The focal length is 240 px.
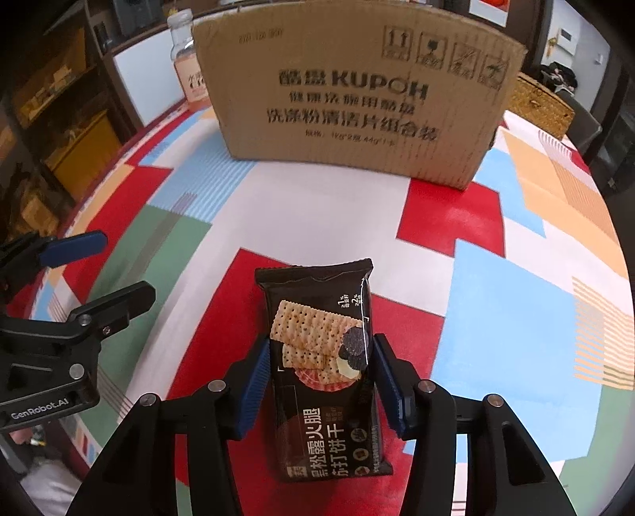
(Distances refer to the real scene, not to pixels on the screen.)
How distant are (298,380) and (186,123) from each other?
1.302ft

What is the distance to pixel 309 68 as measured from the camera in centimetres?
12.2

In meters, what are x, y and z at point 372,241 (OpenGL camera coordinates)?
(0.036, 0.023, -0.172)

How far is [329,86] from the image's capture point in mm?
134

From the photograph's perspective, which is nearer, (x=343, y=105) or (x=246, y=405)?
(x=246, y=405)

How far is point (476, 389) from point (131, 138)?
1.906 feet

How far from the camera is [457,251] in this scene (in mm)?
166

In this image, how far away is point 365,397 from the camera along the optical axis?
0.102 m

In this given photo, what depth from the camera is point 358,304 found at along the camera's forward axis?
114mm

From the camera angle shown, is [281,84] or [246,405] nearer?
[246,405]

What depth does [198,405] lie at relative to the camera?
0.210 feet

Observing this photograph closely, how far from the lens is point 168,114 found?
32.2 centimetres

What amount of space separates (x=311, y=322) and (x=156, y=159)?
1.020 ft

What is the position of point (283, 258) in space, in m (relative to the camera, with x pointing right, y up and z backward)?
(-0.026, 0.011, -0.169)

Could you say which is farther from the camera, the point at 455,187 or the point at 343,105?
the point at 455,187

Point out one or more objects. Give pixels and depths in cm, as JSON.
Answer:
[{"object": "black cracker packet", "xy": [324, 357], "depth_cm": 10.8}]

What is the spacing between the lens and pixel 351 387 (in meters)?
0.104

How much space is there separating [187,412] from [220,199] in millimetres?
183
